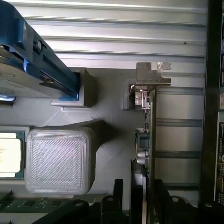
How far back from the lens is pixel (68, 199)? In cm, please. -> 21.2
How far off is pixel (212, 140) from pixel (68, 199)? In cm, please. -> 17.7
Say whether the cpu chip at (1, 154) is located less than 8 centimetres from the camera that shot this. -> no
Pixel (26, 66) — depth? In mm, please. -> 87
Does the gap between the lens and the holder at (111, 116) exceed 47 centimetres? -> no
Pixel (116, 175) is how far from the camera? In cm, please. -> 21.4
